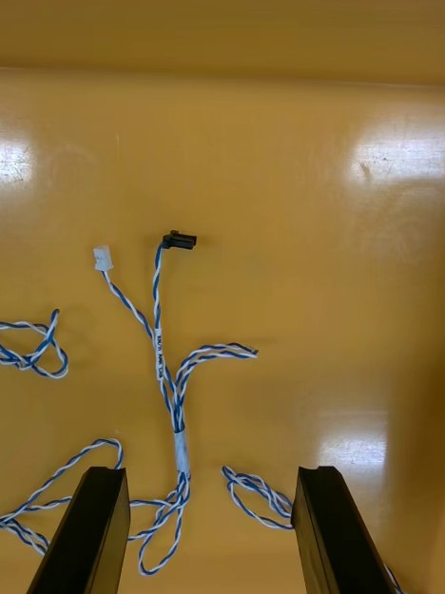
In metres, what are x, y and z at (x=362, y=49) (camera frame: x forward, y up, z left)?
(0.121, 0.080, -0.045)

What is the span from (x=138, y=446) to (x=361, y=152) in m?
0.153

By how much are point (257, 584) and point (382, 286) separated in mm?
172

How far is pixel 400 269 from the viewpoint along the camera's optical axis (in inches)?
5.98

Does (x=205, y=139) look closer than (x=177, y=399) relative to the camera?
Yes

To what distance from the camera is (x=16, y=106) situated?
0.125m

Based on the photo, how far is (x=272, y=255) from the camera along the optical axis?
0.481ft

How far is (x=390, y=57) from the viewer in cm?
12.4

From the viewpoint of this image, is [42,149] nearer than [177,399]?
Yes

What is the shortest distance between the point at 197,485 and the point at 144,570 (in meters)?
0.060

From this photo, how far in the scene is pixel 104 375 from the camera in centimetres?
15.7

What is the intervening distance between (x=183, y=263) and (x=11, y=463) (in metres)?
0.121

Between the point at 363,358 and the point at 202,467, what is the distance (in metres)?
0.089

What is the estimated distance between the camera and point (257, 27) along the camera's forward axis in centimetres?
11.5

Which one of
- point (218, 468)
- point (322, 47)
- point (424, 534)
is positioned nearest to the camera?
point (322, 47)

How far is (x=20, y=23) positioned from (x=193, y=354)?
0.128 m

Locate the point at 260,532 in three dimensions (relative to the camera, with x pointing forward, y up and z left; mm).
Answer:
(189, -119, -19)

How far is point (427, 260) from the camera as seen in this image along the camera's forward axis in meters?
0.152

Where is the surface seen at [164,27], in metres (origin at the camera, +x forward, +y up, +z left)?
(0.116, 0.085, 0.018)

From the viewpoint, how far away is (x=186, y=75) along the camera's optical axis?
4.94 inches

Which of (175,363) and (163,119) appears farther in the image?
(175,363)

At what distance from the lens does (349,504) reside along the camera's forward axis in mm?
91

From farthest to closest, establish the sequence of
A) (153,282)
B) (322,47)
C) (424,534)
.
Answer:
(424,534)
(153,282)
(322,47)
